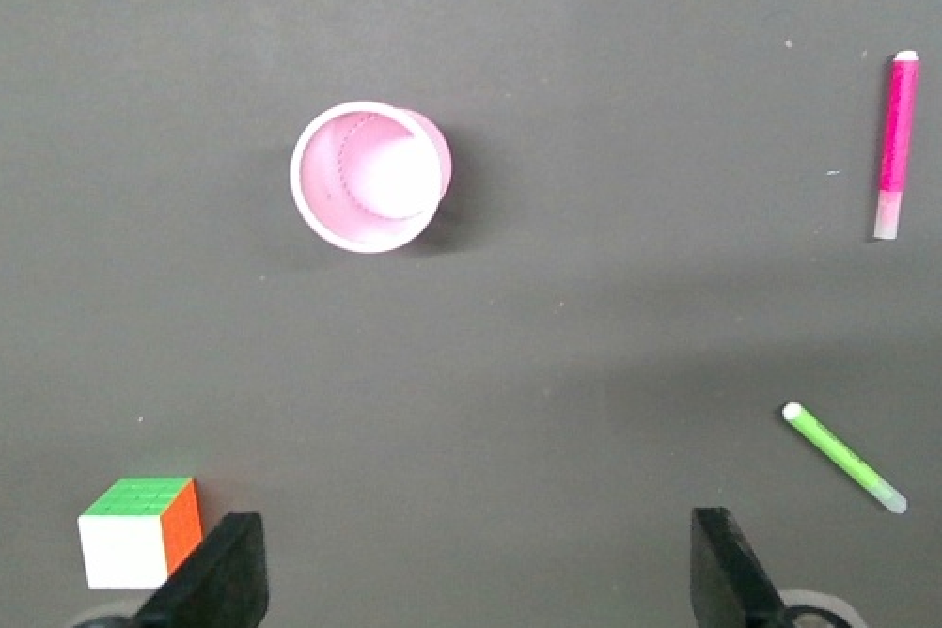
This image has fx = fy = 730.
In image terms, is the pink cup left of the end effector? Yes
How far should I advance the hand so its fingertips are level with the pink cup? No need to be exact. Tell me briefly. 0.38 m or so.
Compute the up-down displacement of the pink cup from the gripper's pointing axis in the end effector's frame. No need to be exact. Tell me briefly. Move 0.12 m up.
